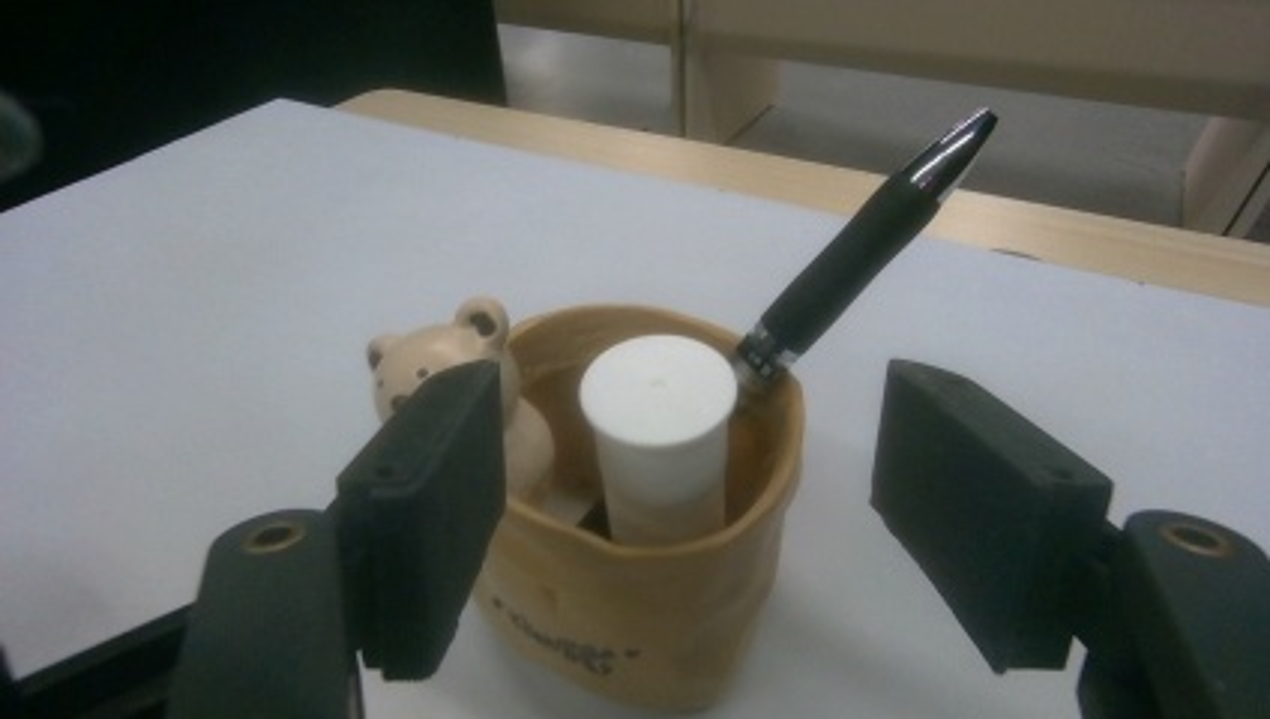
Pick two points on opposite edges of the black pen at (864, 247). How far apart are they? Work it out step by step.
True span ≈ 1.0 cm
Endpoints: (843, 227), (882, 265)
Span in pixels = √((882 − 843)² + (265 − 227)²) = 54 px
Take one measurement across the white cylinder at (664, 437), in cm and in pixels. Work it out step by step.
True span ≈ 2.3 cm
Endpoints: (598, 454), (729, 422)
Span in pixels = √((729 − 598)² + (454 − 422)²) = 135 px
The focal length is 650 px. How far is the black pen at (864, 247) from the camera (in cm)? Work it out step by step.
Distance = focal length × true span ÷ span in pixels = 650 × 1.0 ÷ 54 = 12.0 cm
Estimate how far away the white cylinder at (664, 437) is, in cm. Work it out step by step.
Distance = focal length × true span ÷ span in pixels = 650 × 2.3 ÷ 135 = 11.1 cm
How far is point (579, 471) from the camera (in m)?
0.187
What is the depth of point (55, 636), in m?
0.191
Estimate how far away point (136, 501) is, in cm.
22.6
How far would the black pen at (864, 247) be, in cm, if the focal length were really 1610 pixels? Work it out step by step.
Distance = focal length × true span ÷ span in pixels = 1610 × 1.0 ÷ 54 = 29.8 cm
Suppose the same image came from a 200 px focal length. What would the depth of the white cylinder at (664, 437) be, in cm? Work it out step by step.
Distance = focal length × true span ÷ span in pixels = 200 × 2.3 ÷ 135 = 3.4 cm
